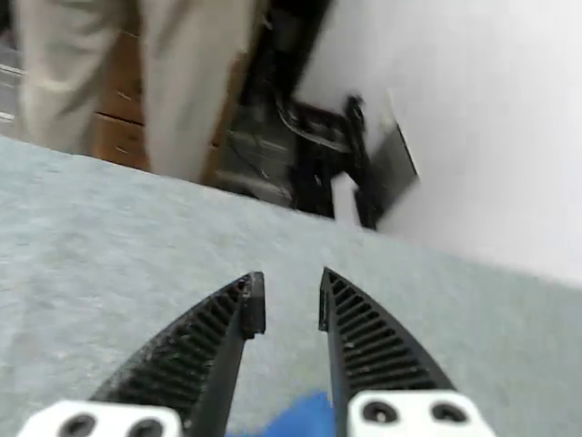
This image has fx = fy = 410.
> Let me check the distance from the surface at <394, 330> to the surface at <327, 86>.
55.8 inches
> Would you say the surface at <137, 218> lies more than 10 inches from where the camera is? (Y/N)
Y
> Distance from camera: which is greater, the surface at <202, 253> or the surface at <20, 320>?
the surface at <202, 253>
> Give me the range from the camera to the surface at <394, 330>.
3.9 inches
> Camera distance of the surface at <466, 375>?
17.9 inches
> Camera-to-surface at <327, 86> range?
56.2 inches
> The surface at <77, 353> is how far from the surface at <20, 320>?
2.3 inches
